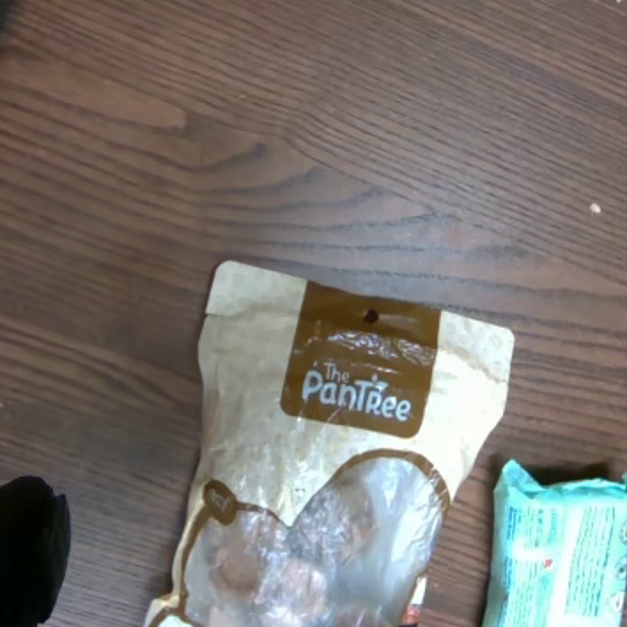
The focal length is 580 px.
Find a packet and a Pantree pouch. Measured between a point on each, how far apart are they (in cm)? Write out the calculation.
Packet: at (565, 523), depth ≈ 28.9 cm
Pantree pouch: at (356, 381), depth ≈ 27.0 cm
Difference across the image ≈ 13.0 cm
Depth difference = 28.9 − 27.0 = 1.9 cm
Distance = √(difference across the image² + depth difference²) = √(13.0² + 1.9²) = 13.1 cm
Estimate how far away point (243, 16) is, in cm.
28.1
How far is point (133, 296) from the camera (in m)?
0.283
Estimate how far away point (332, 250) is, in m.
0.294
